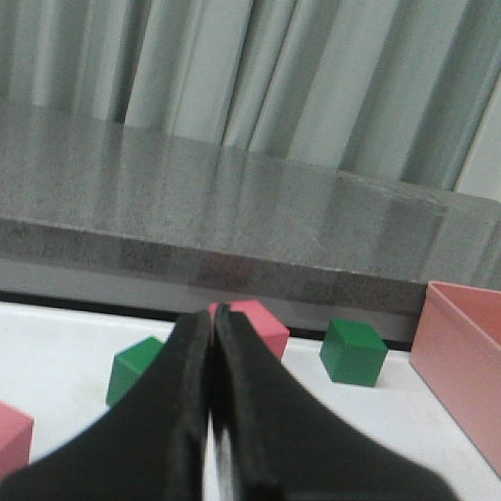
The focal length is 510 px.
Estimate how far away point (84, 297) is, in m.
0.573
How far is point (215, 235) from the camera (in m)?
0.600
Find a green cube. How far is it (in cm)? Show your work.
Location: (353, 352)
Endpoints: (343, 382), (363, 323)
Apparent size = sqrt((363 - 343)^2 + (382 - 323)^2) = 62 px
Actual size ≈ 7.0 cm
Depth = focal length * actual size / apparent size = 510 * 7.0 / 62 = 57.6 cm
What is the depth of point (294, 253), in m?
0.603
